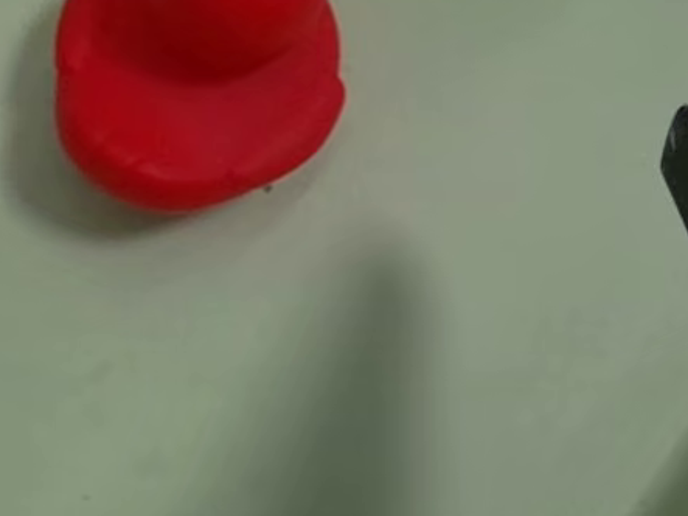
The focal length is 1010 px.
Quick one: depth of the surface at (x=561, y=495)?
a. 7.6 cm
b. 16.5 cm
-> b
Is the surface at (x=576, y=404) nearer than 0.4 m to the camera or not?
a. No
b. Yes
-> b
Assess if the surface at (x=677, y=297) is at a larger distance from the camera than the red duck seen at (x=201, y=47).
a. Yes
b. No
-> a
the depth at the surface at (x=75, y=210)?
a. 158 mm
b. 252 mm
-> a
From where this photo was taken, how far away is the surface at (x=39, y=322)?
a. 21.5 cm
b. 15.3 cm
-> b
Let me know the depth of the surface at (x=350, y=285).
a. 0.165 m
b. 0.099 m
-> a
